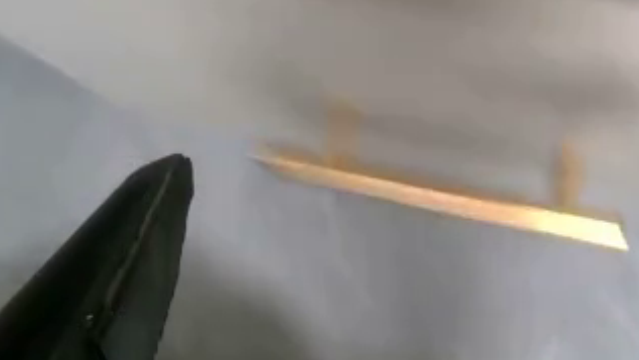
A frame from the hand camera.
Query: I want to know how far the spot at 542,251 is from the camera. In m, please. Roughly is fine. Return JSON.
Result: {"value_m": 0.60}
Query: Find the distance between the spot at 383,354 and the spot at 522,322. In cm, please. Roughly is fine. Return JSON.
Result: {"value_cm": 14}
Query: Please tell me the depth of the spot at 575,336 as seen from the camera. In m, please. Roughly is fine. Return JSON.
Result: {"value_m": 0.59}
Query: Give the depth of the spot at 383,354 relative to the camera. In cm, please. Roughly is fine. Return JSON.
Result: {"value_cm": 63}
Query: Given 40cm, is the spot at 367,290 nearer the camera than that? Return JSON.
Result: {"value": false}
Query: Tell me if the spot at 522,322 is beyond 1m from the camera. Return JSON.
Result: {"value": false}
